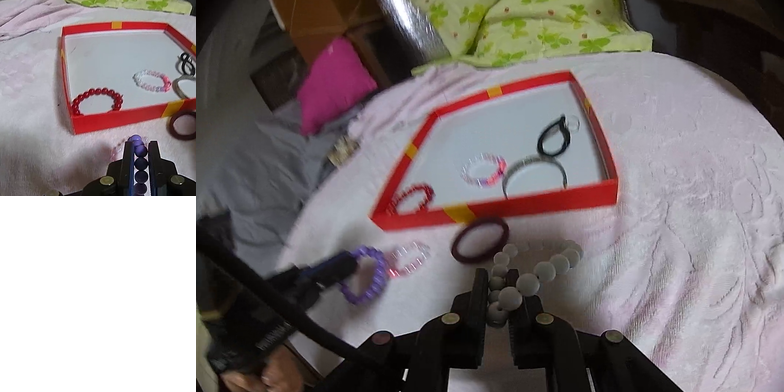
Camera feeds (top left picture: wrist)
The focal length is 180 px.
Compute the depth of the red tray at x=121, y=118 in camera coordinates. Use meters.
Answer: 0.199 meters
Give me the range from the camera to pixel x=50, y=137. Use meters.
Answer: 0.202 meters
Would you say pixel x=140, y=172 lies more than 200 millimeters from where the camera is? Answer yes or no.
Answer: no
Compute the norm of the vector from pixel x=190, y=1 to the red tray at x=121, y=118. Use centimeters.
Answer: 115.3 centimeters
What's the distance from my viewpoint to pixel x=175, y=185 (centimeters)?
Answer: 6.3 centimeters
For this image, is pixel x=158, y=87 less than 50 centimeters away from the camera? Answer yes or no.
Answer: yes
